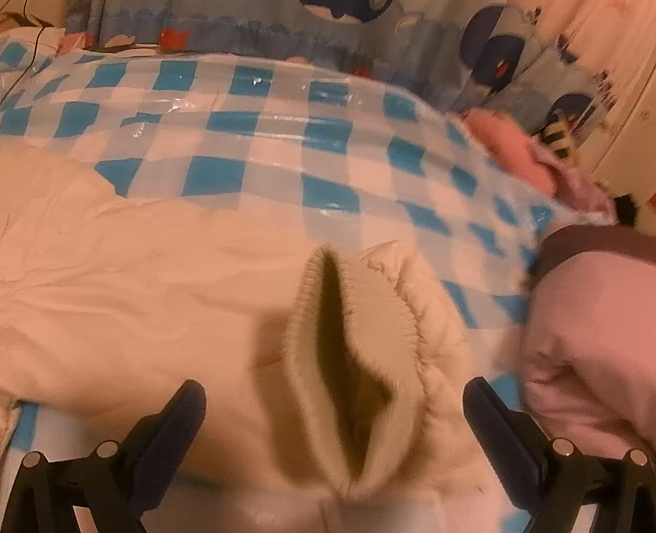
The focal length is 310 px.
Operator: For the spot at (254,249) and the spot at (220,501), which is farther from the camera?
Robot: The spot at (254,249)
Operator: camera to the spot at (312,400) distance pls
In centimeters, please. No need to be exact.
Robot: 10 cm
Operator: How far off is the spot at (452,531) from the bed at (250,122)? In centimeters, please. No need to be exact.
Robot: 42 cm
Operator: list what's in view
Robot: A cream padded garment with a ribbed cuff, a checked plastic sheet, a patterned curtain, some bundled fabric on the right, a thin dark cable and two gripper fingers.
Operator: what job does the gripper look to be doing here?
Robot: It looks like it's handling or arranging a piece of clothing, probably by its sleeve.
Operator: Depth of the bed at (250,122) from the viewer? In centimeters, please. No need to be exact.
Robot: 34 cm
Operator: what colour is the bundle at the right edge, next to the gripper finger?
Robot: It's mostly pink with a brownish part on top.
